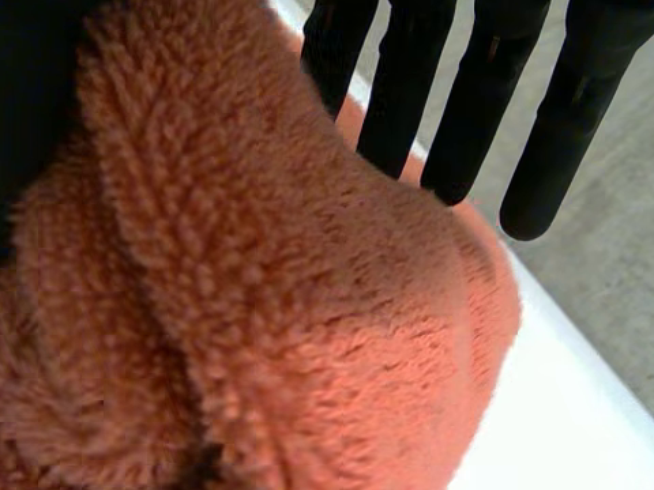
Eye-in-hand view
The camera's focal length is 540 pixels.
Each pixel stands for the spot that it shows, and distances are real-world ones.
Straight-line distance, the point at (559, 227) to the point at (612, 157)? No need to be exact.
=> 9cm
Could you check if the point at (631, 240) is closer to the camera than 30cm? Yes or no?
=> no
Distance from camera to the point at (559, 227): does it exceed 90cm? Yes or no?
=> no
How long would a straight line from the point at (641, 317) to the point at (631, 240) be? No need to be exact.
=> 8cm
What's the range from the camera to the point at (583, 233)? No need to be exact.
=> 60cm
